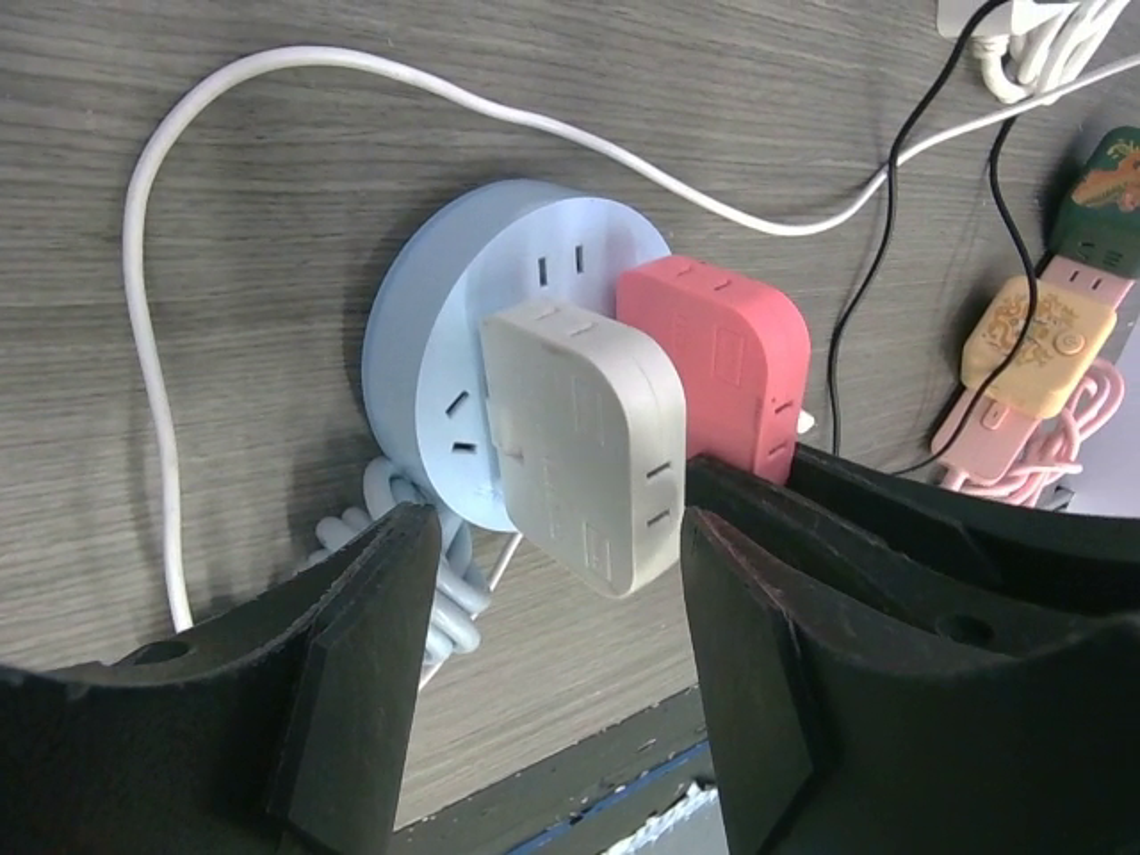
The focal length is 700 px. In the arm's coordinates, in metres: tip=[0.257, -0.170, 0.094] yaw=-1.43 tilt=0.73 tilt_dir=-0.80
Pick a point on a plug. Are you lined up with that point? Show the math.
Plug: at (583, 390)
Spot straight below the gripper: (461, 441)
Offset right in the picture ~ 0.009 m
Offset up in the picture ~ 0.026 m
Picture right, in the arm's axes = (cos(yaw), sin(yaw)) = (cos(-1.43), sin(-1.43)) = (0.140, -0.990)
Picture up, in the arm's axes = (-sin(yaw), cos(yaw)) = (0.990, 0.140)
Move = offset right * picture right + offset up * picture up = 0.009 * (0.140, -0.990) + 0.026 * (0.990, 0.140) = (0.027, -0.005) m
Goal = tip + move = (0.257, -0.170) + (0.027, -0.005) = (0.284, -0.175) m
Length of the move = sqrt(0.027**2 + (-0.005)**2) = 0.027 m
Lined up (within 0.02 m)? 0.027 >= 0.02, so no
